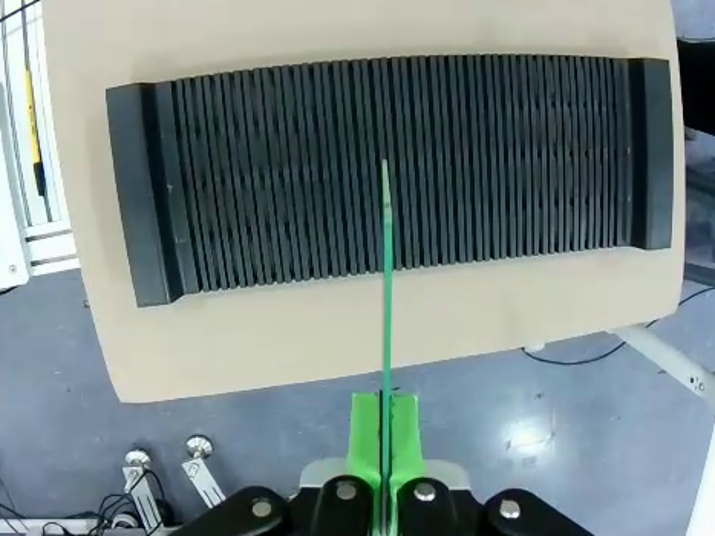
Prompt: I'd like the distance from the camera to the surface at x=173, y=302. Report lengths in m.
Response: Looks like 0.429 m.

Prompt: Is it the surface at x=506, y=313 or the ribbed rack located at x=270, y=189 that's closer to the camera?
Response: The closer one is the ribbed rack located at x=270, y=189.

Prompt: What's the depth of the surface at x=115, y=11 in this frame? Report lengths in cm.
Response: Somewhere near 40.5 cm.

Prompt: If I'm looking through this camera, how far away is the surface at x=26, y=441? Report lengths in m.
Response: Somewhere near 1.453 m.

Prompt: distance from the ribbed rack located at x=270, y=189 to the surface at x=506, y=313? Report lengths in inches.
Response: Approximately 9.8 in.

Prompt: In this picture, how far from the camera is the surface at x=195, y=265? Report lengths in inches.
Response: Around 17.5 in.

